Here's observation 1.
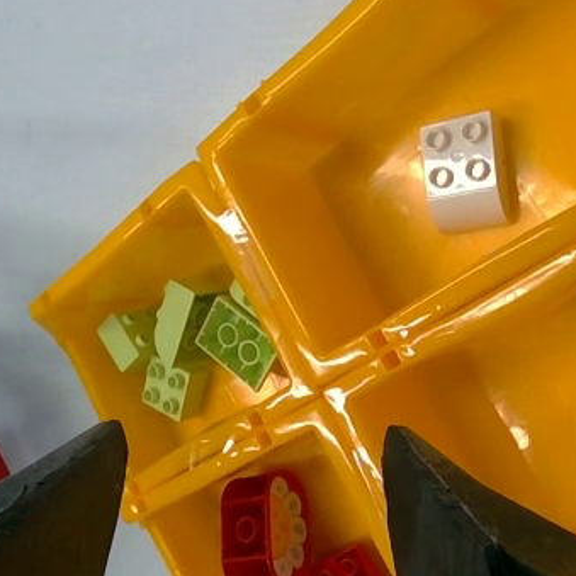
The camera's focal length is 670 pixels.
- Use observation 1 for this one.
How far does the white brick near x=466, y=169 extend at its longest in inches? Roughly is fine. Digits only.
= 2
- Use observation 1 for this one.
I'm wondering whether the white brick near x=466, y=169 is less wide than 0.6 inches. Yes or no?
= no
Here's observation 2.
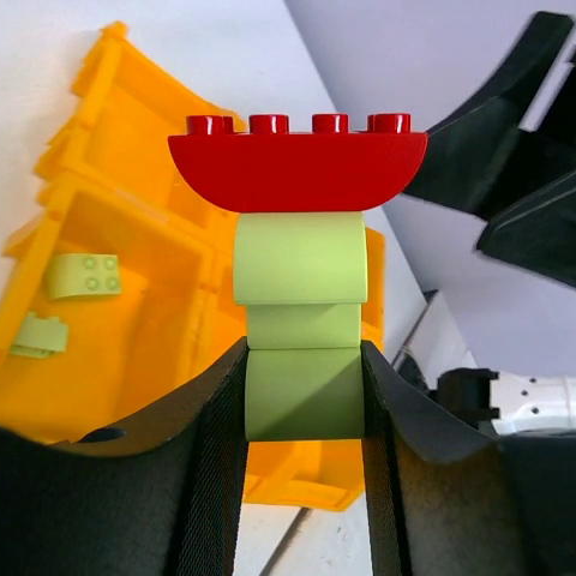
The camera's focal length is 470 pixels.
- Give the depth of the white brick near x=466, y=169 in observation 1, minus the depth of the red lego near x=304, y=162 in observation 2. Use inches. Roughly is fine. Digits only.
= 7
